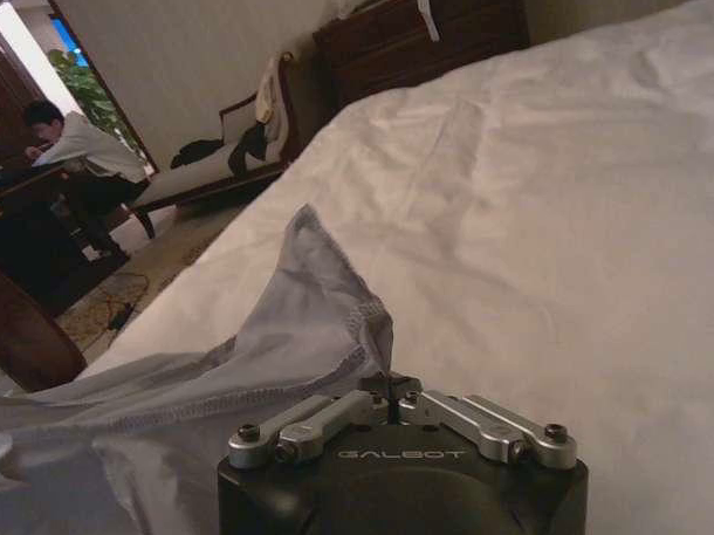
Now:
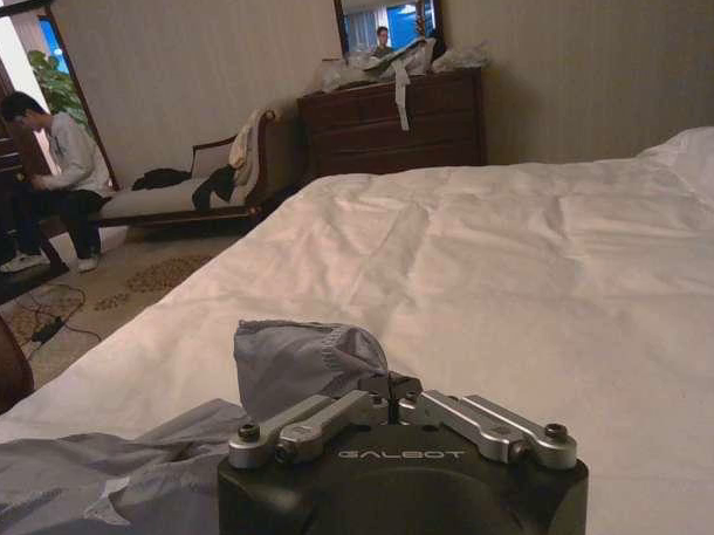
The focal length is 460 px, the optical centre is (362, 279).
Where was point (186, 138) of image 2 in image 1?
[212, 106]
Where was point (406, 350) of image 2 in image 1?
[488, 256]
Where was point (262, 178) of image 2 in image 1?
[293, 128]
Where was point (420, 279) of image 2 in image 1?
[488, 175]
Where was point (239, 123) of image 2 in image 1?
[259, 75]
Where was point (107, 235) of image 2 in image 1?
[158, 218]
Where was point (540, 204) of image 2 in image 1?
[620, 65]
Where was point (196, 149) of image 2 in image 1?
[222, 114]
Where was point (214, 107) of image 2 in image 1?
[231, 65]
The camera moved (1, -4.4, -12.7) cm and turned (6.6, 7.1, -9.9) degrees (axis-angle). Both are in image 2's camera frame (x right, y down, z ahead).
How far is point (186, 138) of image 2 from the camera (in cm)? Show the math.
In image 1: (212, 106)
Lens distortion: small
Without the rotation = (212, 106) rotated by (-6.6, -7.1, 9.9) degrees = (182, 130)
Shift in y = 130 - 138 = -8 px, too small to triangulate
Depth by eye ≈ 392.1 cm
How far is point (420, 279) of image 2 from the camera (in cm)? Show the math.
In image 1: (488, 175)
Lens distortion: small
Without the rotation = (488, 175) rotated by (-6.6, -7.1, 9.9) degrees = (438, 249)
Shift in y = 249 - 279 = -30 px
Pixels from centre = 249 - 279 = -30 px
Depth = (focal length × move down - pixels from centre × move ahead) / shift = (460 × (-4.4) - (-30) × (-12.7)) / (-30) = (-2024 - 381) / (-30) = -2405 / (-30) = 80.2 cm
